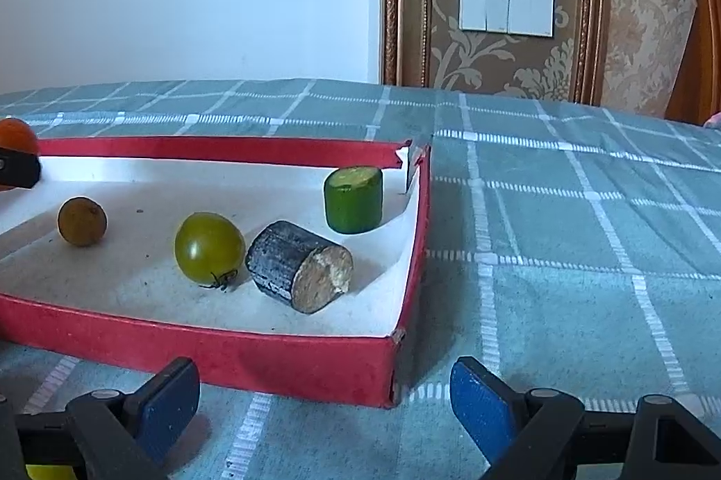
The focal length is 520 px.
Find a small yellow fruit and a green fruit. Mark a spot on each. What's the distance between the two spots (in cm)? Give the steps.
Small yellow fruit: pixel (81, 220), depth ≈ 27.6 cm
Green fruit: pixel (209, 245), depth ≈ 24.2 cm
Gap in the image plane ≈ 8.7 cm
Depth gap = 27.6 - 24.2 = 3.4 cm
Straight-line distance = √(gap in the image plane² + depth gap²) = √(8.7² + 3.4²) = 9.3 cm
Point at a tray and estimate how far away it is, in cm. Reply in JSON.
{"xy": [116, 301], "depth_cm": 24.4}
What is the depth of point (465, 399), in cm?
12.2
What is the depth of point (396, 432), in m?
0.178
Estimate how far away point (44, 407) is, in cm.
18.3
